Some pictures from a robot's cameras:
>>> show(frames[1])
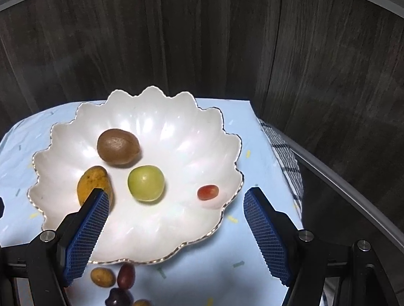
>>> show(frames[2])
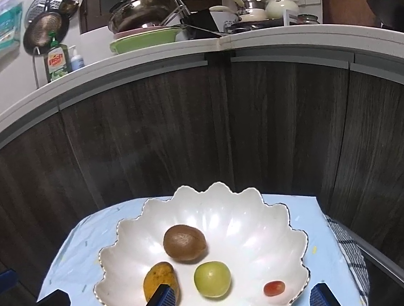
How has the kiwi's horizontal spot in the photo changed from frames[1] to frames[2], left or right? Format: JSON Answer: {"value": "right"}
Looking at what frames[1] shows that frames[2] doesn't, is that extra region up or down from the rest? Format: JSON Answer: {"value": "down"}
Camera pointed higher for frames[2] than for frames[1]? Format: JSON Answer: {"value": "yes"}
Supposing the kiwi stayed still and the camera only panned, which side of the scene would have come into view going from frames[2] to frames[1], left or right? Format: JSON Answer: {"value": "right"}
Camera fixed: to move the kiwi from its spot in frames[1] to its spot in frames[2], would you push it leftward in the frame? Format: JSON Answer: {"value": "no"}
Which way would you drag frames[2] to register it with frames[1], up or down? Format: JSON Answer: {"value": "up"}
